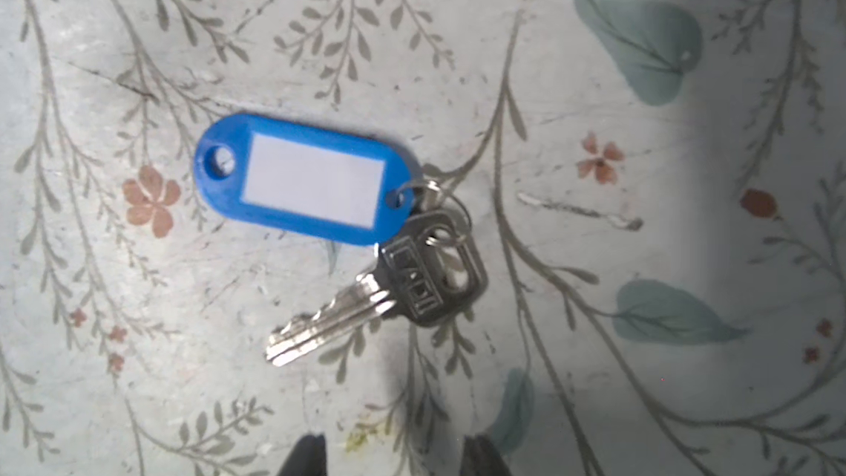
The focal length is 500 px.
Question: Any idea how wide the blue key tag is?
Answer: About 2.2 centimetres.

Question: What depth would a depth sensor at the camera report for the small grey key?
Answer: About 11.5 centimetres.

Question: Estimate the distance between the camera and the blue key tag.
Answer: About 11.0 centimetres.

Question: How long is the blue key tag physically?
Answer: About 4.9 centimetres.

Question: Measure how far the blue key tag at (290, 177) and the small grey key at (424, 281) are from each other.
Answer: About 3.8 centimetres.

